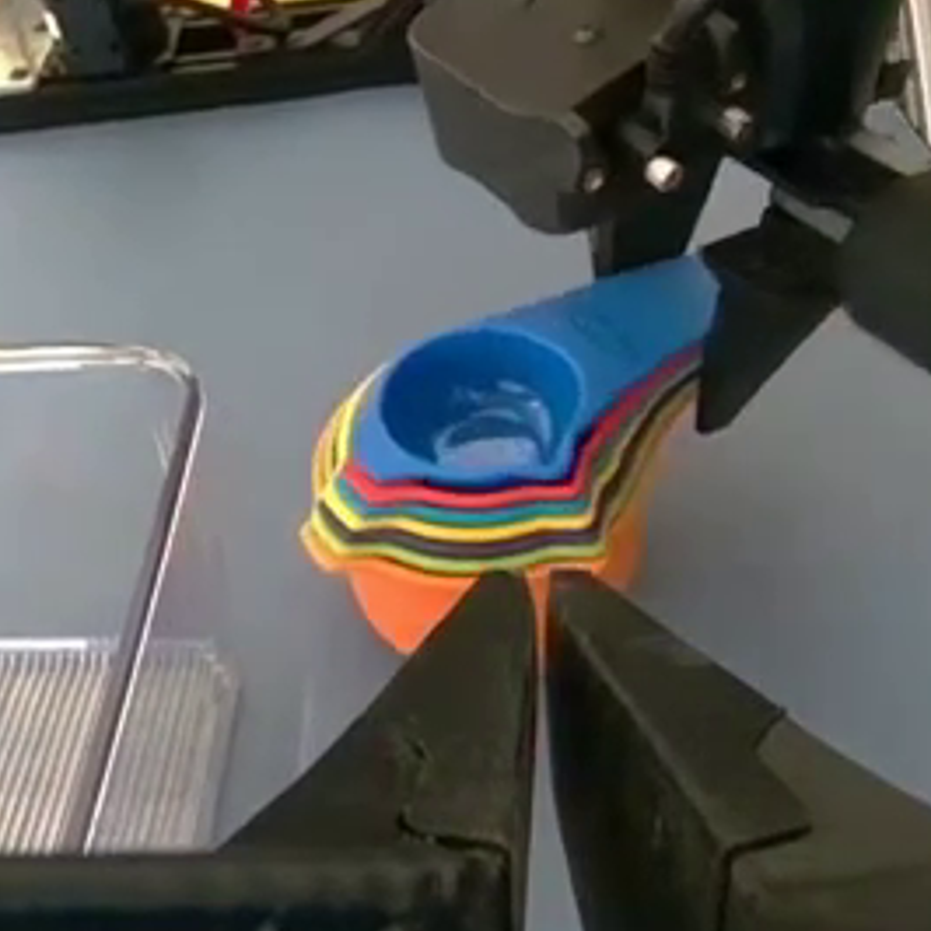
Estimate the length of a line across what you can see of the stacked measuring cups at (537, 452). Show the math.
True size ≈ 10.4 cm
Edges: (301, 531), (682, 404)
Size in pixels = sqrt((682 - 301)^2 + (531 - 404)^2) = 402 px
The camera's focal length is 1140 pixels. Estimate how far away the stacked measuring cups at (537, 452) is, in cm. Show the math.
Depth = focal length * true size / size in pixels = 1140 * 10.4 / 402 = 29.5 cm
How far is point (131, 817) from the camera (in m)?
0.278
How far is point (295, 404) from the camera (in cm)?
38.8
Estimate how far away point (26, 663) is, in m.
0.315
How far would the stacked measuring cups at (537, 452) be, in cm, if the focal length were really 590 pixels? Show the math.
Depth = focal length * true size / size in pixels = 590 * 10.4 / 402 = 15.3 cm
